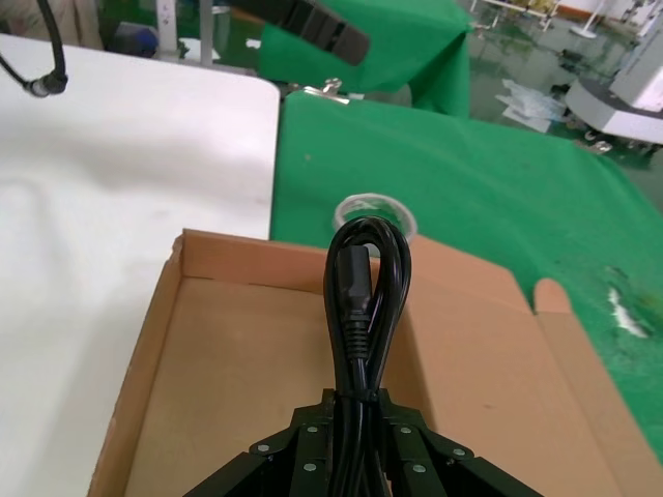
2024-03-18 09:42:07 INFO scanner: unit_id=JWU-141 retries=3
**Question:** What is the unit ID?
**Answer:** The unit ID is JWU-141.

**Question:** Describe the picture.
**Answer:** A black gripper holds a bundled black cable over an open cardboard box, with a white tabletop and a green-covered table around it.

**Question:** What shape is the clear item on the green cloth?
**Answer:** It is round, like a ring or a roll of tape.

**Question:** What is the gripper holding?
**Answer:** A coiled black power cable.

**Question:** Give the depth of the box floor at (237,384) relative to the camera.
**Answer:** ~29.2 cm

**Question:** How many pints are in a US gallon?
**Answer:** 8 pints

